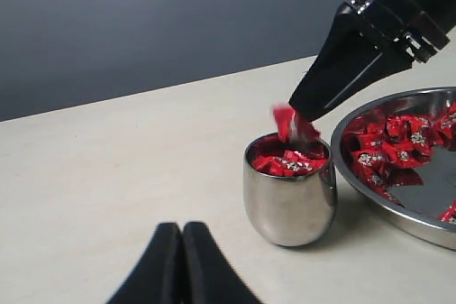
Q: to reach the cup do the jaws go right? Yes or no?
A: Yes
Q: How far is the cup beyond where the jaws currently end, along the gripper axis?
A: About 209mm
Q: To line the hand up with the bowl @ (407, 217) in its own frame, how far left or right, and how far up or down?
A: Right: 177mm, down: 107mm
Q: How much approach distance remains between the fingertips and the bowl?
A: About 201mm
